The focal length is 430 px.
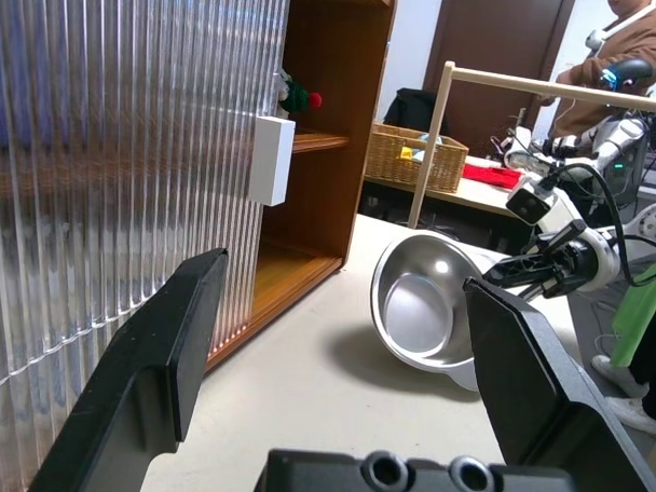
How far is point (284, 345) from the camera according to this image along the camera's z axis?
391 millimetres

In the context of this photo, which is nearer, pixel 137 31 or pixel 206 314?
pixel 206 314

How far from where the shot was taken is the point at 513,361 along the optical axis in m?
0.085

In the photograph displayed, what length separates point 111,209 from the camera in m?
0.194

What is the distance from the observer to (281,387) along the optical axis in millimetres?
338

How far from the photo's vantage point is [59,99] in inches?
6.18

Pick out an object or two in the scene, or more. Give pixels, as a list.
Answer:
- person (636, 28)
- wicker basket (414, 159)

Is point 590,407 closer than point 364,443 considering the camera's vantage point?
Yes

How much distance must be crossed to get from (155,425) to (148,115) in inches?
6.50

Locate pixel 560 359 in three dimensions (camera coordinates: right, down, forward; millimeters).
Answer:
(42, 21, 76)

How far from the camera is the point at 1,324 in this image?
0.160 meters

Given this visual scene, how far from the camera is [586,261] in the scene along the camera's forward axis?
0.429 metres

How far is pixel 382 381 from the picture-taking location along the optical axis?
368 mm

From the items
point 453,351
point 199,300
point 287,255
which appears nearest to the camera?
point 199,300

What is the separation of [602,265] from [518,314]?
0.418 metres

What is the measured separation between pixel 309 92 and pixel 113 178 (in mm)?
332

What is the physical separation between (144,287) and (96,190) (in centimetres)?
6.4

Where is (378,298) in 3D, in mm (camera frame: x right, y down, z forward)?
(46, 49, 393)
